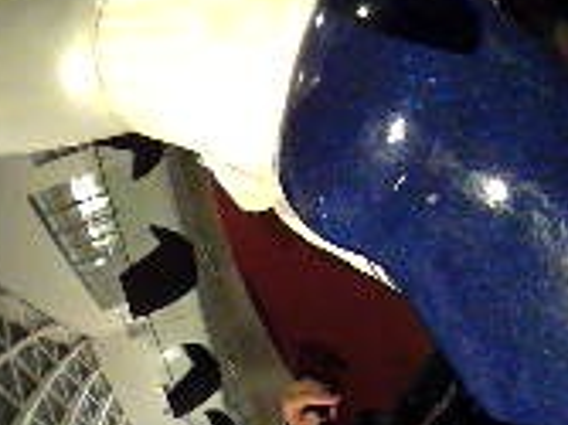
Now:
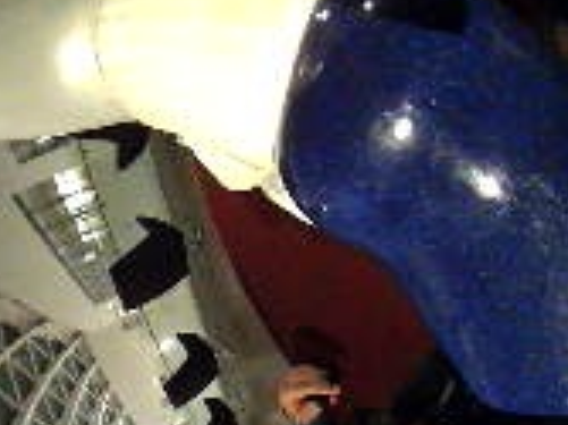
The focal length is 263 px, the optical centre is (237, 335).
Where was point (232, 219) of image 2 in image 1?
[244, 233]
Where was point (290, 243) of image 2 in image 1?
[298, 258]
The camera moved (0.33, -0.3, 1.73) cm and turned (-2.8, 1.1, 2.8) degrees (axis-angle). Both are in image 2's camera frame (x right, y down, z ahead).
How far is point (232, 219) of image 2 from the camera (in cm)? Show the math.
In image 1: (244, 233)
Lens distortion: too large to triangulate
Depth by eye ≈ 39.9 cm
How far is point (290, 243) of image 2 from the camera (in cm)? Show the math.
In image 1: (298, 258)
Lens distortion: small
Without the rotation = (298, 258) rotated by (2.8, -1.1, -2.8) degrees = (289, 241)
Parallax in y = 241 - 243 = -2 px, too small to triangulate
Depth by eye ≈ 31.1 cm
